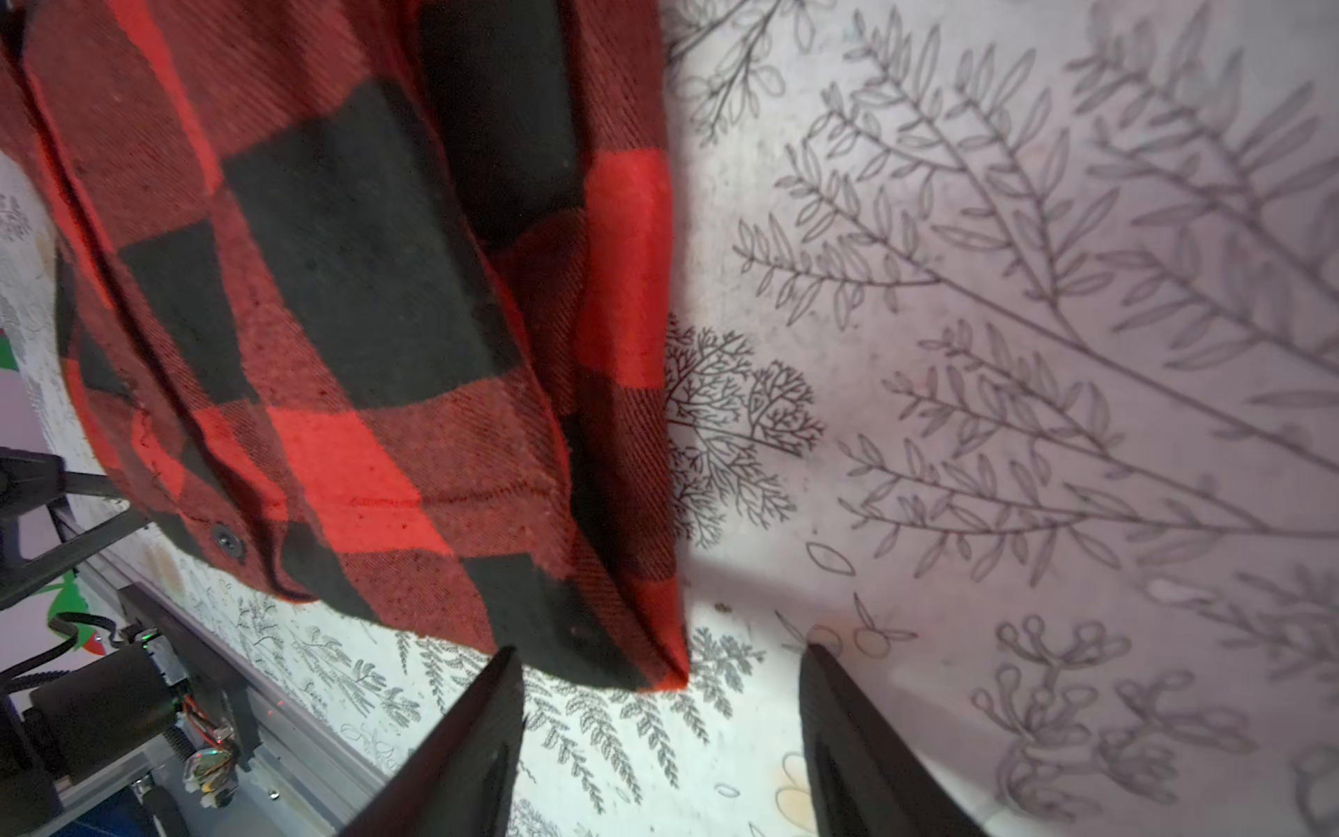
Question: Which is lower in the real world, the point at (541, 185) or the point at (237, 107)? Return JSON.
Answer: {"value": "point at (541, 185)"}

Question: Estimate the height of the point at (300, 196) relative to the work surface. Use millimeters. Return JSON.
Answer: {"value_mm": 44}

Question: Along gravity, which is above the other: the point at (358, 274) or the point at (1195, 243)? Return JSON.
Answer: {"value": "point at (358, 274)"}

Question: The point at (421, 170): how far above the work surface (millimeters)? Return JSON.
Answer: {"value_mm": 38}

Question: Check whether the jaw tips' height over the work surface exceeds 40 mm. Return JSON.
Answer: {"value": false}

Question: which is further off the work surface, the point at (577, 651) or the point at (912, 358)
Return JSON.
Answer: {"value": "point at (577, 651)"}

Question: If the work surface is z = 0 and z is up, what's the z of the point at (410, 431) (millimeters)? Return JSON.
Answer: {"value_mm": 33}

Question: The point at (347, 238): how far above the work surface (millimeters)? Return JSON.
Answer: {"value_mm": 41}

